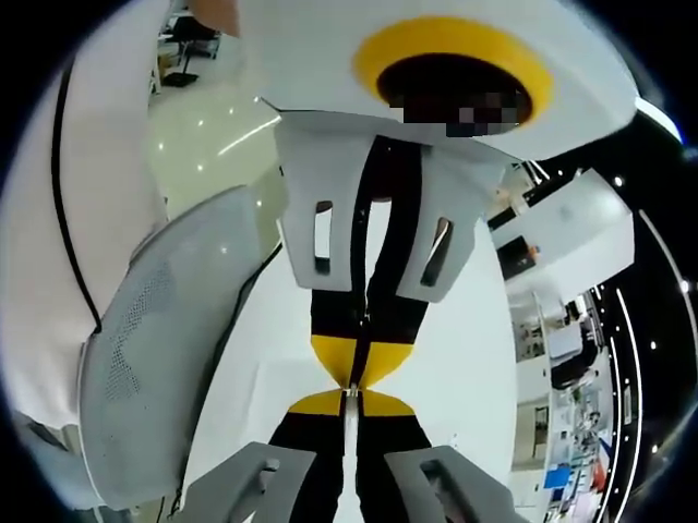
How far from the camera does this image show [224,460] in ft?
0.718

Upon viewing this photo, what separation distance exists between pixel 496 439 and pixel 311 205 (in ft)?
3.270

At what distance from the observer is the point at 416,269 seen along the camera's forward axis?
80 mm

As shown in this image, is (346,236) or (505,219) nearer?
(346,236)

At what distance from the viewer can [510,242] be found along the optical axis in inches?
88.57

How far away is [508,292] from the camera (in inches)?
90.77

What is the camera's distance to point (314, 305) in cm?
9.0

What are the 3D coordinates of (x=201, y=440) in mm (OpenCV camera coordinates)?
(-210, 227, 215)

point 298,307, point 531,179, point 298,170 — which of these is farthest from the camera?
point 531,179

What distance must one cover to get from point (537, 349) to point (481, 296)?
10.820 ft

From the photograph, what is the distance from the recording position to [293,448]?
0.057 m

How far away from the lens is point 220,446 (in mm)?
228

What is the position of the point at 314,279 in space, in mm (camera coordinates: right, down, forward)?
(-13, 0, 84)

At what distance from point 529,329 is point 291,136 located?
4.346m

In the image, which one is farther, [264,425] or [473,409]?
[473,409]

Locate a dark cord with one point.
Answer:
(62, 218)

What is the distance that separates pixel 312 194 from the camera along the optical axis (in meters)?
0.069

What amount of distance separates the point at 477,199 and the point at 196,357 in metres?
0.364
